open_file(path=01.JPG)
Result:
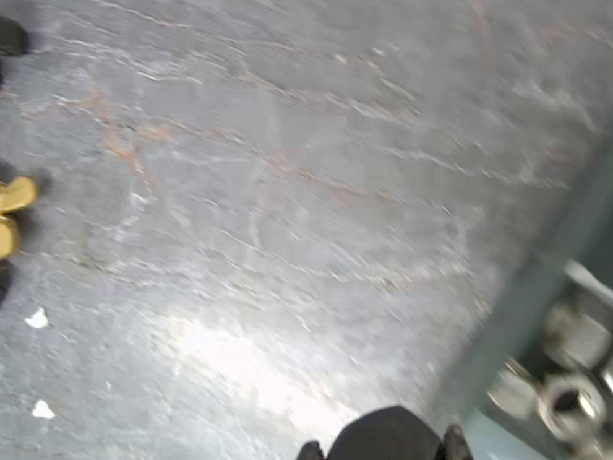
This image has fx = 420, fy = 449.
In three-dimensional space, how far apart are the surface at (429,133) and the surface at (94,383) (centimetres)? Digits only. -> 18.6
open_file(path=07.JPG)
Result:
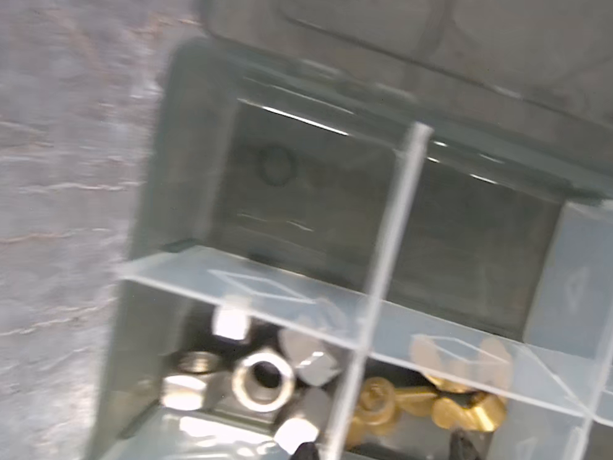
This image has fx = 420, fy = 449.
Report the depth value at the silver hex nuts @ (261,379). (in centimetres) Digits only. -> 18.1
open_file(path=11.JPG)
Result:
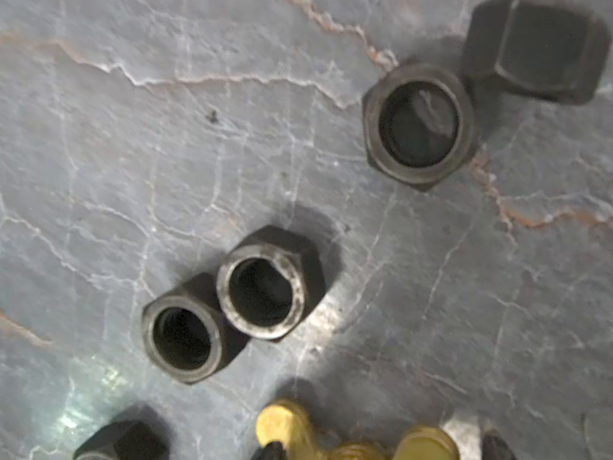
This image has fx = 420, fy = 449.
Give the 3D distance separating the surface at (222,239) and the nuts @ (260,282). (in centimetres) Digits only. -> 1.4
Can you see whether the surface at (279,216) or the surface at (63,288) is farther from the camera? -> surface at (63,288)
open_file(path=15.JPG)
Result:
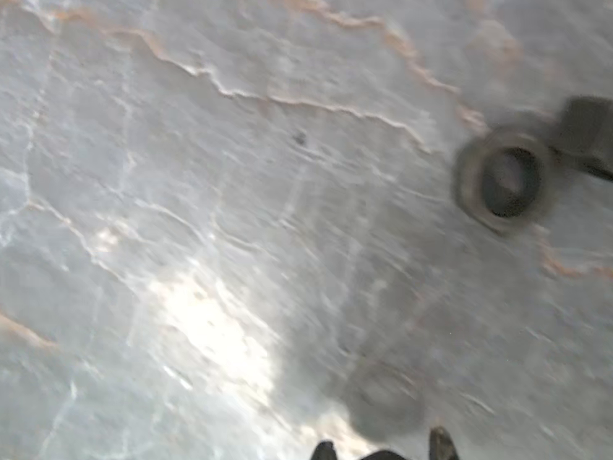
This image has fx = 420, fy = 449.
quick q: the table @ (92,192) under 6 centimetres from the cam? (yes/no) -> No
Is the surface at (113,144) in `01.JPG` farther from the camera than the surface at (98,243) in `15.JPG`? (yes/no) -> Yes
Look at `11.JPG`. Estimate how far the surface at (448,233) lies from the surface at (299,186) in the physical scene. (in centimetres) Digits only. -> 3.5
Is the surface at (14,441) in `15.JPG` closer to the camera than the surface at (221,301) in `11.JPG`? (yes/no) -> No
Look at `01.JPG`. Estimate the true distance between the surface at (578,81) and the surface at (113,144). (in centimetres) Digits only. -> 19.9
